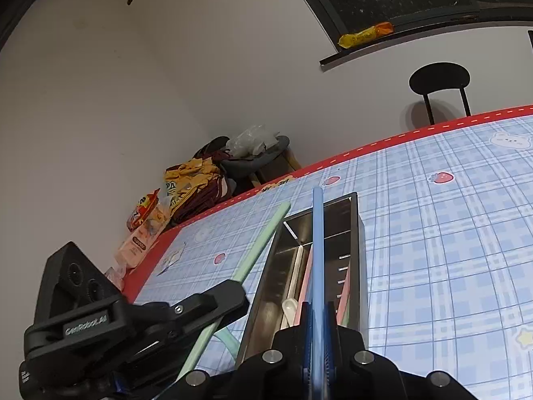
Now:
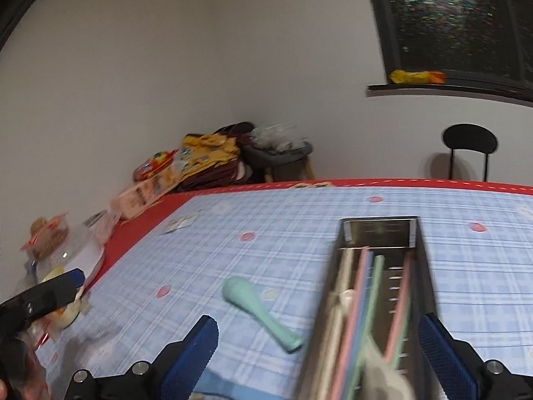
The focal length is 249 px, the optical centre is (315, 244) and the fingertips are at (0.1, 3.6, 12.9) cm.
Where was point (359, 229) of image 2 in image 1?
[308, 221]
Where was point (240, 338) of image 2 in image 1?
[211, 361]
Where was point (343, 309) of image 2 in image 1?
[286, 320]
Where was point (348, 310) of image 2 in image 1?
[291, 319]
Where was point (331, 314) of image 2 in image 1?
[276, 327]
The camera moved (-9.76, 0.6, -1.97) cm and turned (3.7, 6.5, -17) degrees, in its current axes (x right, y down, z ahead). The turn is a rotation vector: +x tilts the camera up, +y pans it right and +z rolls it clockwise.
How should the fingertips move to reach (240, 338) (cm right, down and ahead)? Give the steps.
In image 1: (211, 361)
Lens distortion: too large to triangulate
Estimated depth ≈ 23.0 cm
Right of the camera ≈ -7.6 cm
Down from the camera ≈ 9.4 cm
From the fingertips = (right, down, depth) - fingertips = (-7.6, 9.4, 23.0) - (0.1, 3.6, 12.9) = (-7.7, 5.8, 10.1) cm
If I closed now, would that point be between the fingertips? no
